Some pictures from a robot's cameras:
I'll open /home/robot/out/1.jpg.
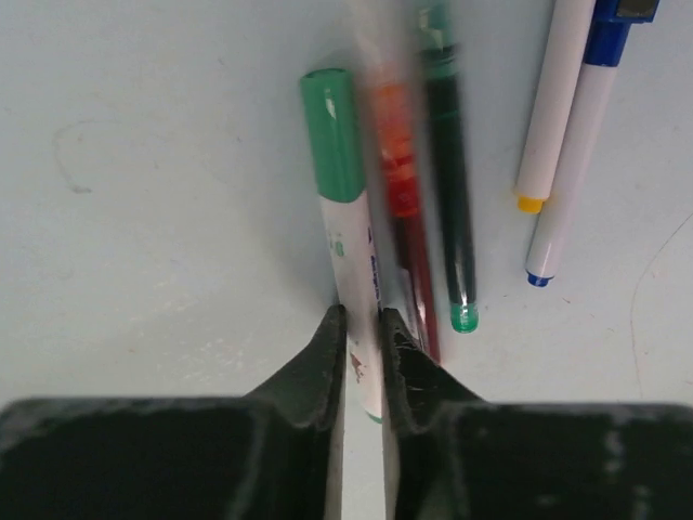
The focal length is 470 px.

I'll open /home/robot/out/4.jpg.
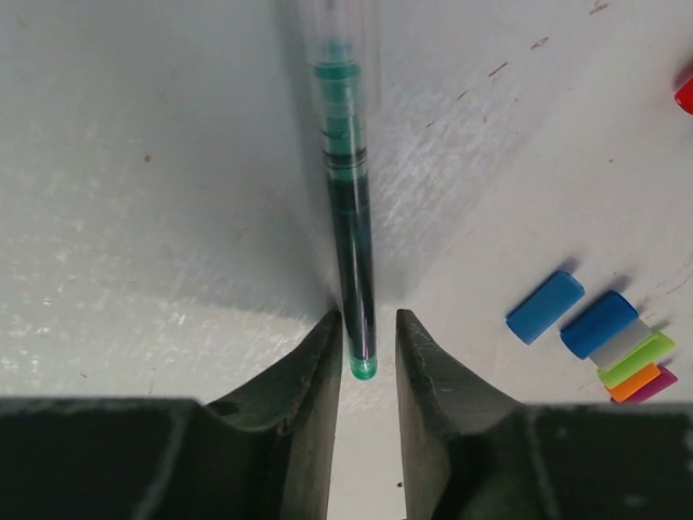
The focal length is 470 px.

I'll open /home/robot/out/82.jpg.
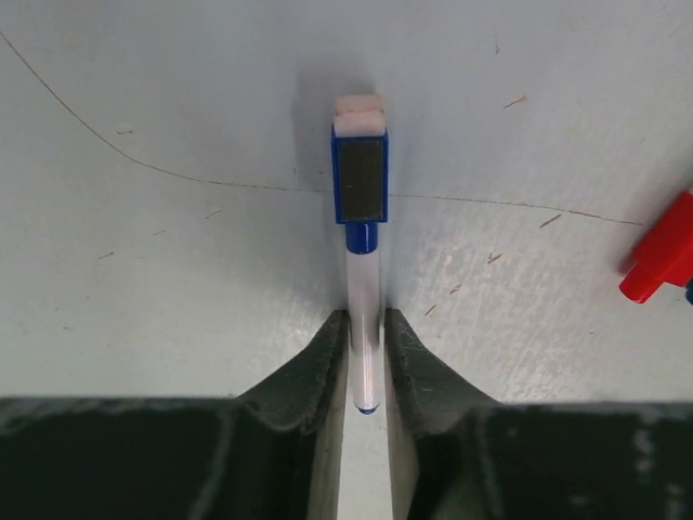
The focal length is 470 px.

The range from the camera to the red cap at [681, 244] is 4.8 inches.
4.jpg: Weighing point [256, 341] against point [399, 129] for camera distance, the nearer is point [399, 129].
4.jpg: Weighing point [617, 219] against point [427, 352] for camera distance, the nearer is point [427, 352].
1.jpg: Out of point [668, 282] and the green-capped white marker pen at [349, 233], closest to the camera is the green-capped white marker pen at [349, 233].
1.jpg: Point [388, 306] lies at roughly 6.0 inches from the camera.
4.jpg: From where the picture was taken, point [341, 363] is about 6.3 inches away.
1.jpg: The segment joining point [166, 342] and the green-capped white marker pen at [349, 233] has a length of 2.6 inches.
